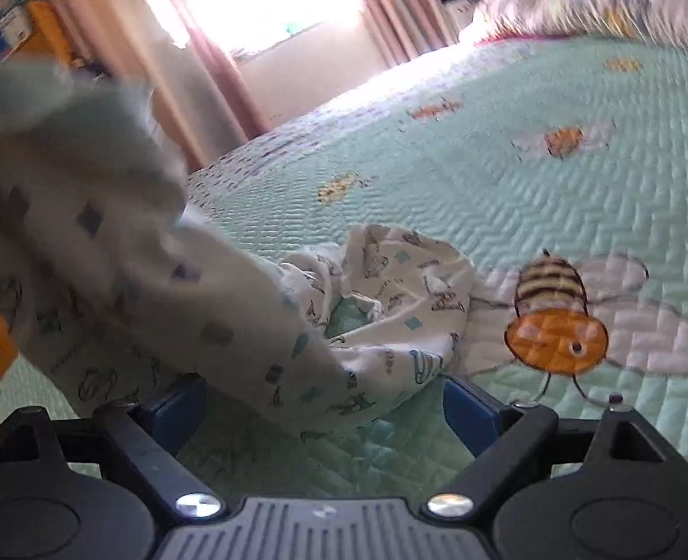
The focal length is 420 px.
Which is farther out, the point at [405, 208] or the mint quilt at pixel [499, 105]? The mint quilt at pixel [499, 105] is farther.
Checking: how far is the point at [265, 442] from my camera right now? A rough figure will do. Somewhere near 29 cm.
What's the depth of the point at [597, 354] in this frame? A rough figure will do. About 22 cm from the camera.
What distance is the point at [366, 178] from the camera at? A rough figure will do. Roughly 64 cm from the viewpoint.
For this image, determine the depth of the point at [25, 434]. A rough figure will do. The depth is 7 cm.
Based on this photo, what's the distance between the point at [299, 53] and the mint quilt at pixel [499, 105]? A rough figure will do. ~205 cm
